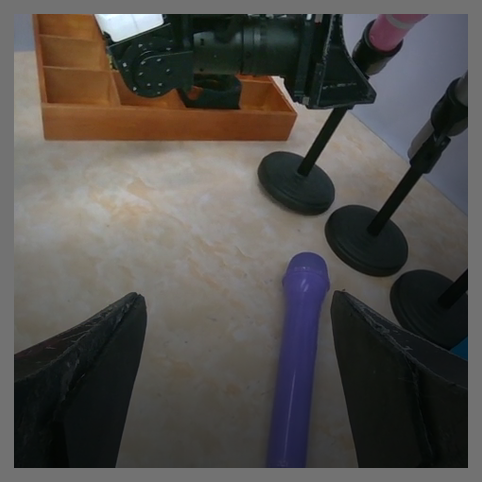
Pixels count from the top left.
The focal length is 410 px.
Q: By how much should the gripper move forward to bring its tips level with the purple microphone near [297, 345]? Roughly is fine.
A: 87 mm
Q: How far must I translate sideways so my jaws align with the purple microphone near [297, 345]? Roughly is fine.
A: 47 mm to the right
